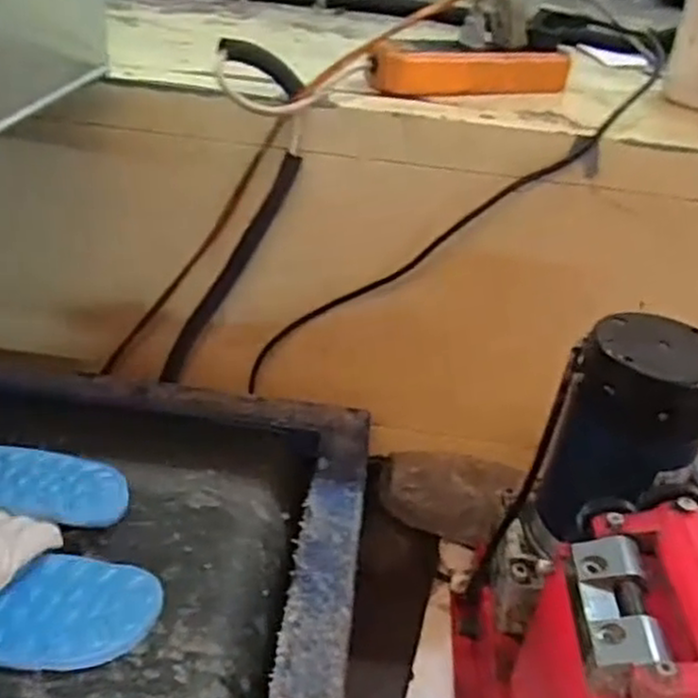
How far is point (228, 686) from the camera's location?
0.46 metres

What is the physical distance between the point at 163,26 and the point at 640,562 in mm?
649

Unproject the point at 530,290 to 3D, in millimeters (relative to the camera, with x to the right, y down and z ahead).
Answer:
(152, -49, 611)

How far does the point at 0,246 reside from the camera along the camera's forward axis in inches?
25.49

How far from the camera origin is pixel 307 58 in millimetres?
684

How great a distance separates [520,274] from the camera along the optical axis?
606 millimetres

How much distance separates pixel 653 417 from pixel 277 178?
326mm

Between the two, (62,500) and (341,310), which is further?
(341,310)

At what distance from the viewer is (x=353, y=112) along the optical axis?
1.822 feet

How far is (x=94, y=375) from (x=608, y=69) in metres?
0.62

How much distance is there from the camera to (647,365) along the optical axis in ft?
1.46

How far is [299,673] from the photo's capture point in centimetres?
45.2

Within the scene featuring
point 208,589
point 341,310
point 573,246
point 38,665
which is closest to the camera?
point 38,665

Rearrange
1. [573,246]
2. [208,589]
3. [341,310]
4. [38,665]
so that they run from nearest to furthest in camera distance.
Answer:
[38,665] < [208,589] < [573,246] < [341,310]

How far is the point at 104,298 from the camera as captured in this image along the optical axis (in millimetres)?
675

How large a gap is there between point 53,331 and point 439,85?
0.41m

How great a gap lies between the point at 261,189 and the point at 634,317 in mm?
296

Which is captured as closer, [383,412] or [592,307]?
[592,307]

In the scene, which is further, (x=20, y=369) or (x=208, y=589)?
(x=20, y=369)

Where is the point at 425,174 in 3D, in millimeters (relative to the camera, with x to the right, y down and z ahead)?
(60, -137, 569)

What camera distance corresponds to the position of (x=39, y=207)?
2.100 feet

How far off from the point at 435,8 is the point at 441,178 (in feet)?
0.53

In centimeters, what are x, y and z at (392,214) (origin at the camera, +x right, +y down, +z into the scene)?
(3.5, -10.9, 58.9)
